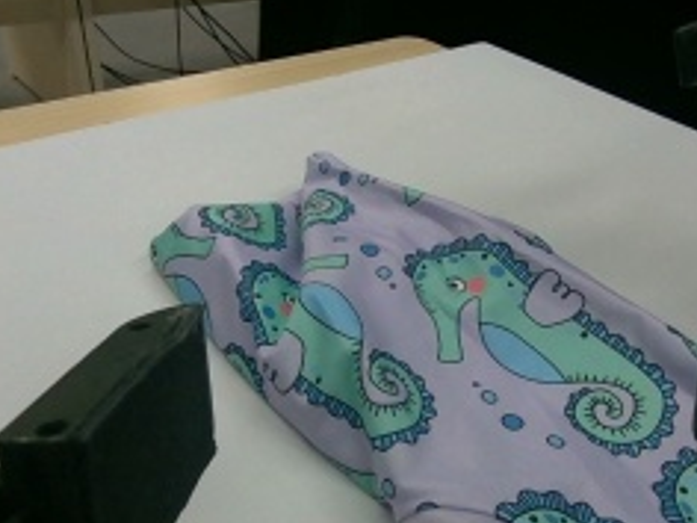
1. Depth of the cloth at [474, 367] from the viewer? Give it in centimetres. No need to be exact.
Approx. 24cm.
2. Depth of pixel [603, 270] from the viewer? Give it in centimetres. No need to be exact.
Approx. 35cm.
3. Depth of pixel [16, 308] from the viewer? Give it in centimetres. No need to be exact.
Approx. 29cm.
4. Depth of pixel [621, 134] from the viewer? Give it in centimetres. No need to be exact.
Approx. 51cm.
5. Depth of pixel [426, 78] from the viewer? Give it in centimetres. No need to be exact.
Approx. 56cm.
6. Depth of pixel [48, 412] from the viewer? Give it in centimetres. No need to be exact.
Approx. 7cm.
